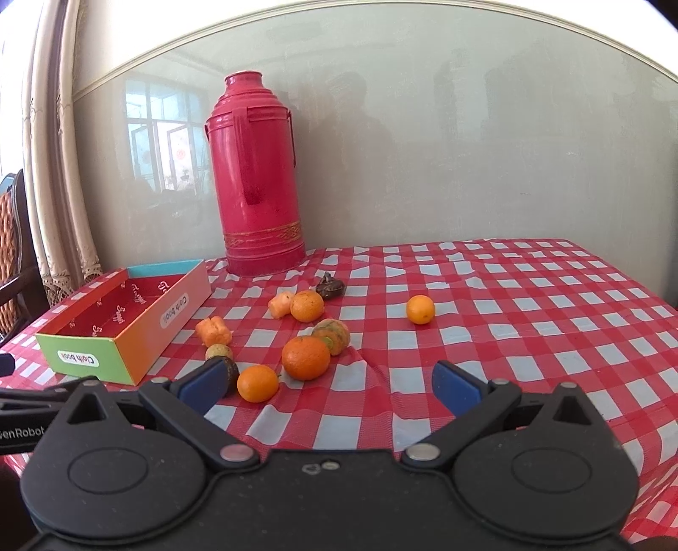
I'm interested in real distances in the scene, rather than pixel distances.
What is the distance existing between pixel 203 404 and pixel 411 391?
180mm

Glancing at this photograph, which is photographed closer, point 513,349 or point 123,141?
point 513,349

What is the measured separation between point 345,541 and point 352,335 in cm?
29.4

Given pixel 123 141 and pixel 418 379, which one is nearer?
pixel 418 379

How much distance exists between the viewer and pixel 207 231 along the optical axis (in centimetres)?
67.0

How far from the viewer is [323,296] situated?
411 millimetres

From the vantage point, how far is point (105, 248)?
716 mm

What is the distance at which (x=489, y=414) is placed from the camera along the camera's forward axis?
0.069m

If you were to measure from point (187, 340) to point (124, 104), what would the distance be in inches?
26.15

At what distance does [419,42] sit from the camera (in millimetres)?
469

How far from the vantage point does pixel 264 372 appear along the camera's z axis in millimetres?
243

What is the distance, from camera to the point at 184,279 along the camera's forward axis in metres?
0.386

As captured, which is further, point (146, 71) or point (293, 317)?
point (146, 71)

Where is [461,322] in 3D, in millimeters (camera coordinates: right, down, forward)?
(141, 37, 324)

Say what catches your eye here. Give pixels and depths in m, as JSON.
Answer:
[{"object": "table", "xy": [530, 305], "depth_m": 0.337}, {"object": "smaller orange", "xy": [257, 382], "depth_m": 0.238}]

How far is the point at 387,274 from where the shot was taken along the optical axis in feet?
1.550

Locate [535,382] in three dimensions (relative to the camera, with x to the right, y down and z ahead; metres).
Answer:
(0.172, 0.079, 0.218)

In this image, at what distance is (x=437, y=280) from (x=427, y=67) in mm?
428
